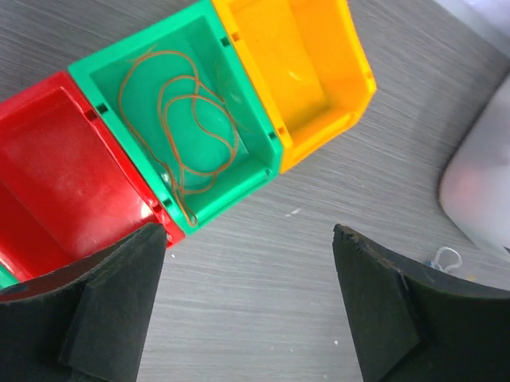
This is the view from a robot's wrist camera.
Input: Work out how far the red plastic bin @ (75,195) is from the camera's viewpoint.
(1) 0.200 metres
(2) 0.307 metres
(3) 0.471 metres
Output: 2
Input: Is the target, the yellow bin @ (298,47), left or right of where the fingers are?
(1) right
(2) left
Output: 1
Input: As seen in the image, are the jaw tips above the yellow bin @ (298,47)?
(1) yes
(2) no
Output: 2
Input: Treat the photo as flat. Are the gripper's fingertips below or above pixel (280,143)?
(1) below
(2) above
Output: 1
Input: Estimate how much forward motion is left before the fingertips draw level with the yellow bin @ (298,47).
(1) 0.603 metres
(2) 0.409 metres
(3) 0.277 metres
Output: 3
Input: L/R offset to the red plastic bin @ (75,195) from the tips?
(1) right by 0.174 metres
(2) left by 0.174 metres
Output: 2
